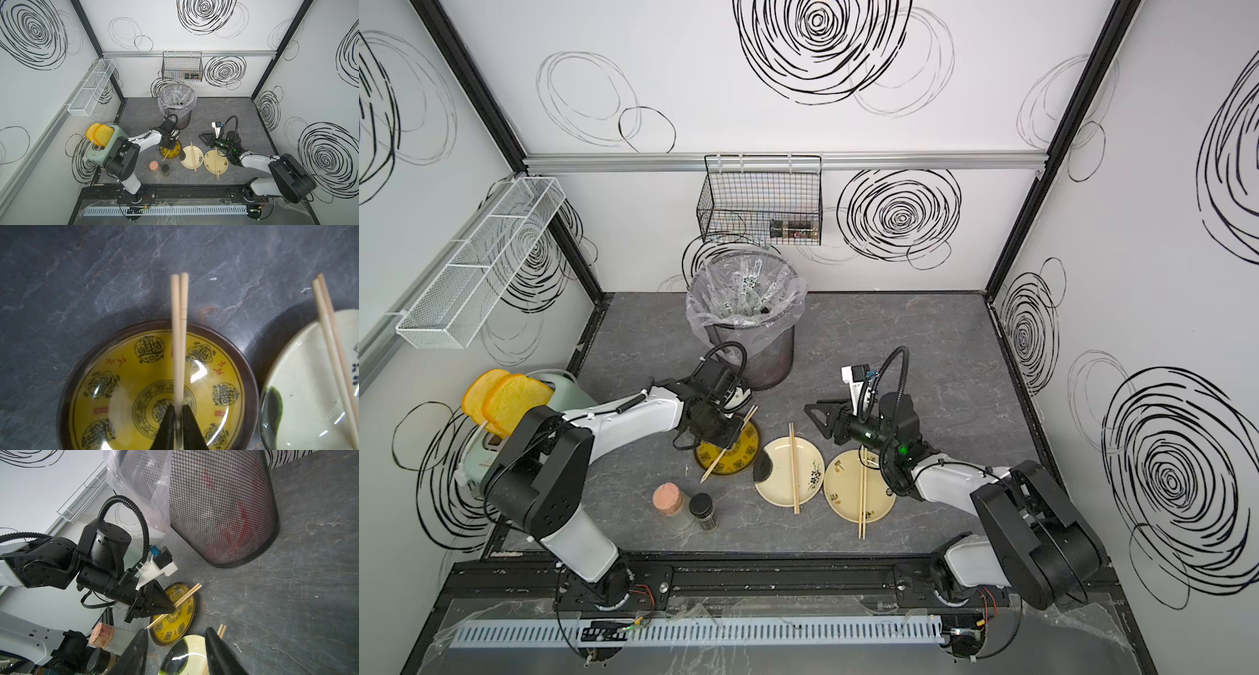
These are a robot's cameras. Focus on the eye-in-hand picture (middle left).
- Tell me the up/down offset of the yellow plate at (87, 365) relative to the end effector's line of sight in the wrist image. Use meters. Use signs: + is down.
= -0.038
- gripper has to go right for the yellow plate at (87, 365)? Reply YES or NO.
= NO
